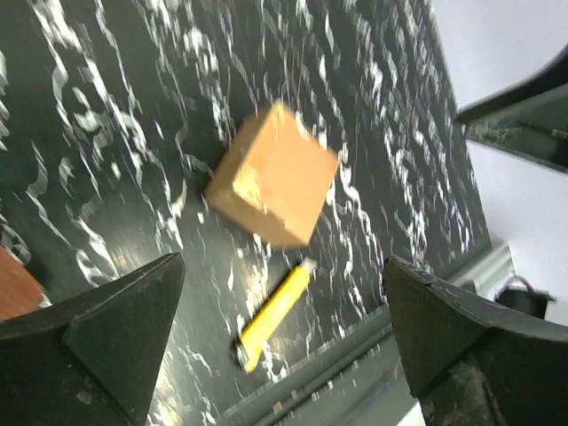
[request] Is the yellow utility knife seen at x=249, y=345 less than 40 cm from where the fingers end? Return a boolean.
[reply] True
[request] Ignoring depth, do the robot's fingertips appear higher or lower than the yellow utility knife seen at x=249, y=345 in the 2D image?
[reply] Higher
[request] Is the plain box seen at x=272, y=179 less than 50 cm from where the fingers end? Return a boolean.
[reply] True
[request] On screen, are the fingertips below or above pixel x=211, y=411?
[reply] Above
